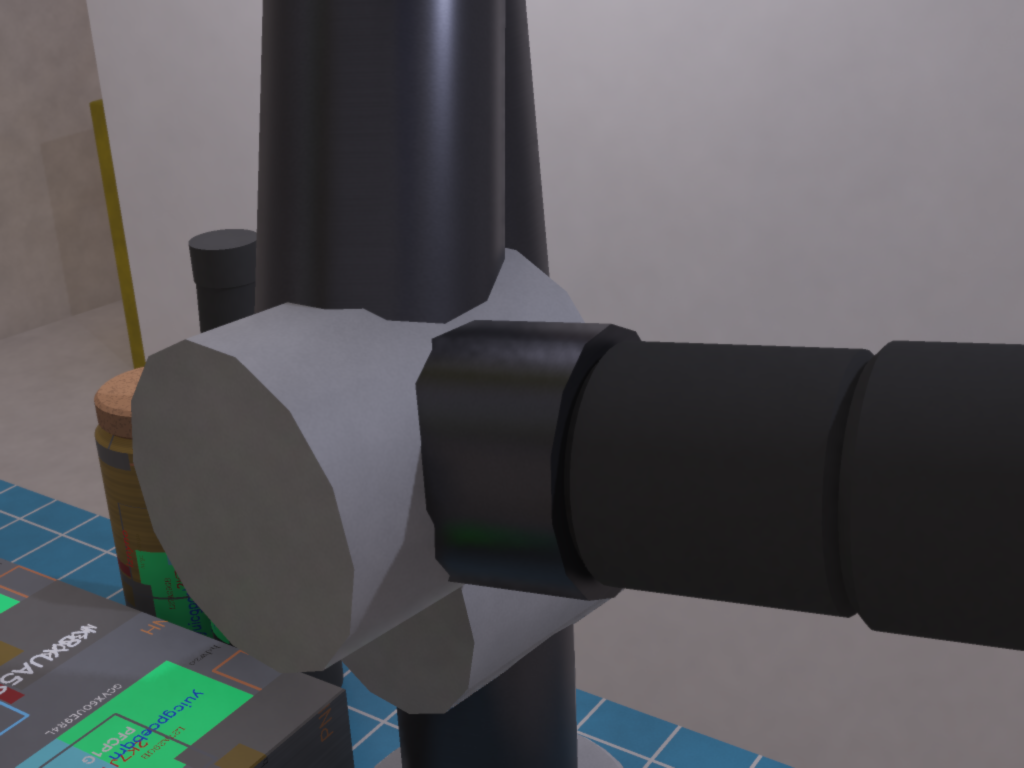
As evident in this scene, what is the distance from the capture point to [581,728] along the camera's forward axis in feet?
2.050

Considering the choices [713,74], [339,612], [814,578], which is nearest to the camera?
[814,578]

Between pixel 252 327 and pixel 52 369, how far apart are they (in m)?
2.887

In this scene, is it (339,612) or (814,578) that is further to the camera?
(339,612)

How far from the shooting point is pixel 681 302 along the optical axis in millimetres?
794

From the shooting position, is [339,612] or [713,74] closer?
[339,612]

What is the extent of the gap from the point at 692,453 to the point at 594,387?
0.030 m

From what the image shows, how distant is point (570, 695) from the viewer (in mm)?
493

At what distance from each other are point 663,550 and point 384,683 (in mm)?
196

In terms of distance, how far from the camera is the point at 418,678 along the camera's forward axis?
448 mm

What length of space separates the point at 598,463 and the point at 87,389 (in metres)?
2.792

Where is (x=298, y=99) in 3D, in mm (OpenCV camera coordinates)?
(-55, -74, 347)

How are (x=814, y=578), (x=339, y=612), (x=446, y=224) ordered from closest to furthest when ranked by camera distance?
1. (x=814, y=578)
2. (x=339, y=612)
3. (x=446, y=224)

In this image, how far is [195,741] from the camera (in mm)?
540

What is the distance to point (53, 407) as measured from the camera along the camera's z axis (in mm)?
2844

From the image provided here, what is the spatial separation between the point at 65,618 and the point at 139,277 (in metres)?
0.494

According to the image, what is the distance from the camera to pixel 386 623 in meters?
0.333

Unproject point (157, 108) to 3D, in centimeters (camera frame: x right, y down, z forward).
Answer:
(-26.2, -20.4, 99.0)

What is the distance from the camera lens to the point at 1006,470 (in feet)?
0.841

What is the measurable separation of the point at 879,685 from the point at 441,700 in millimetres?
451

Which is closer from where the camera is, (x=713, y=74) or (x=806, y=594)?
(x=806, y=594)

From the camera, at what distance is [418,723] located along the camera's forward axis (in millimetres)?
485

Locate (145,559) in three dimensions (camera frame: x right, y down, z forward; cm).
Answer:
(-17.8, 8.5, 65.1)
